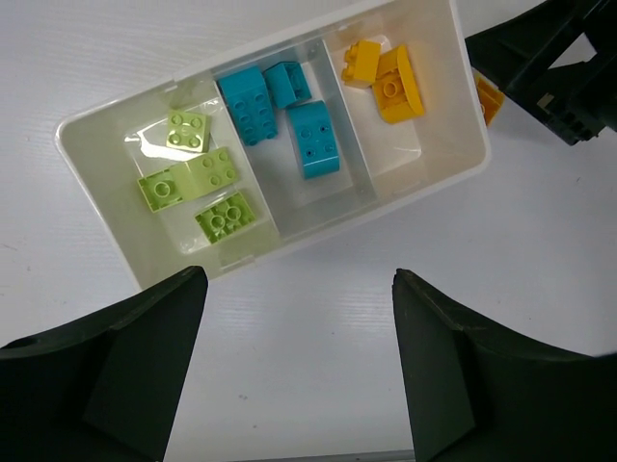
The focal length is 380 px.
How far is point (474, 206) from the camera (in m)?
0.401
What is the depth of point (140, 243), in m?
0.294
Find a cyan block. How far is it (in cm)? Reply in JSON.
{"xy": [285, 79], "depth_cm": 30.4}
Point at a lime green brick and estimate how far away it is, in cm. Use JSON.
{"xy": [232, 214], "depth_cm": 34.5}
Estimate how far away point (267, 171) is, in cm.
35.3
